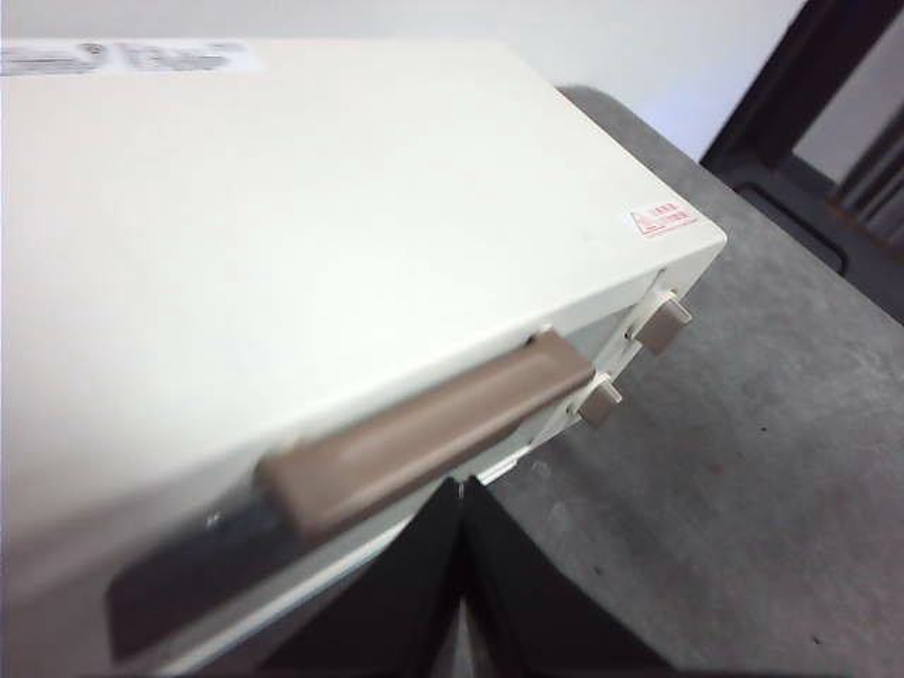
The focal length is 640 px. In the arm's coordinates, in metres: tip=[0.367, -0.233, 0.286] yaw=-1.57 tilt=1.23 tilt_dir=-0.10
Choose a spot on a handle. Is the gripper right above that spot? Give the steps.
Handle: pixel (423, 441)
Spot straight below the gripper: (406, 621)
Gap right in the image: about 0.002 m
Gap up in the image: about 0.063 m
Image right, in the arm's axes = (cos(yaw), sin(yaw)) = (cos(-1.57), sin(-1.57)) = (0.001, -1.000)
Image up, in the arm's axes = (-sin(yaw), cos(yaw)) = (1.000, 0.001)
Move = gap right * image right + gap up * image up = 0.002 * (0.001, -1.000) + 0.063 * (1.000, 0.001) = (0.063, -0.002) m
Goal = tip + move = (0.367, -0.233) + (0.063, -0.002) = (0.430, -0.235) m
Length of the move = sqrt(0.063^2 + (-0.002)^2) = 0.063 m
Lined up (within 0.02 m)? 0.063 >= 0.02, so no
